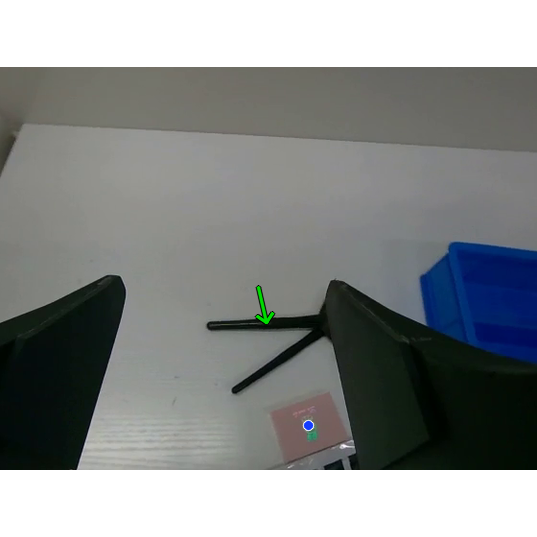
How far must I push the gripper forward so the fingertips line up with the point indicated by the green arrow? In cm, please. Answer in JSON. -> {"value_cm": 13.8}
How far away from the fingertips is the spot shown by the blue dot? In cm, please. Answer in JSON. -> {"value_cm": 33.0}
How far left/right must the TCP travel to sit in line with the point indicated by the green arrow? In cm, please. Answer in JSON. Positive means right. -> {"right_cm": 4.1}
